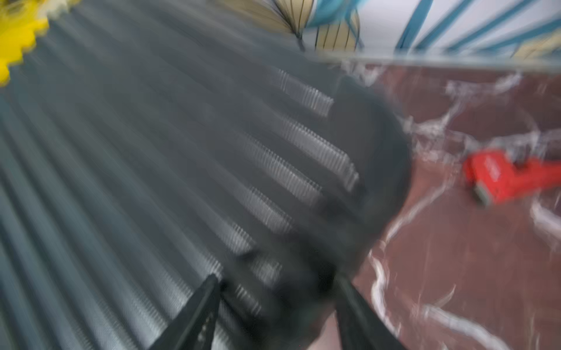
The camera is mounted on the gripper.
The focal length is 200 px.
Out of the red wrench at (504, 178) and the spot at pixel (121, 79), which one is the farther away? the red wrench at (504, 178)
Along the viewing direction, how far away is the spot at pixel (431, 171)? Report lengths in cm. 27.7cm
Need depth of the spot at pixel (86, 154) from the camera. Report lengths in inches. 5.4in
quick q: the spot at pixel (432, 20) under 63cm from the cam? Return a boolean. true
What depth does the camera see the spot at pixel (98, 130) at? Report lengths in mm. 140mm
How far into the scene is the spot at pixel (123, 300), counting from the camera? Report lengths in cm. 11.0cm
